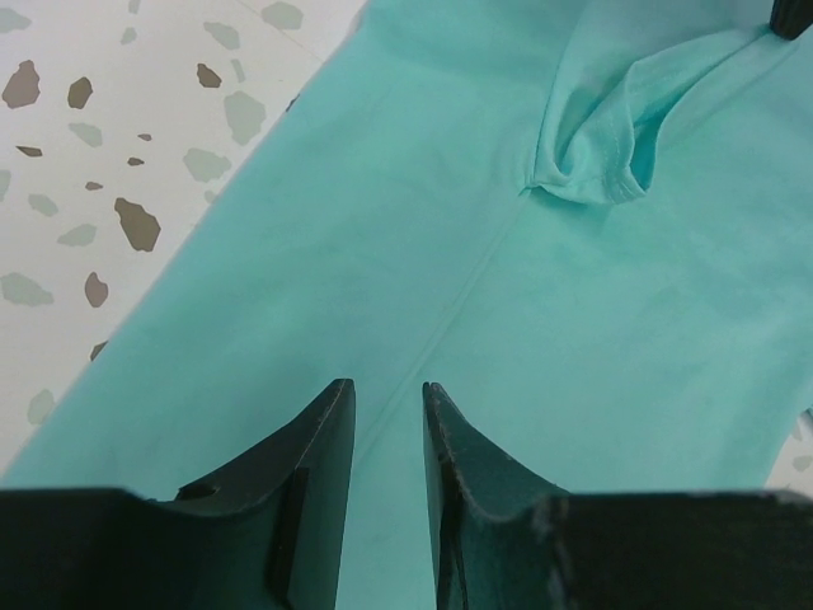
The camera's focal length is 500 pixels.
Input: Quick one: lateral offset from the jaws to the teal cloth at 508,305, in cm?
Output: Right by 5.7 centimetres.
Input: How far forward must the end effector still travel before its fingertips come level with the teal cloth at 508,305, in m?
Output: 0.089 metres.
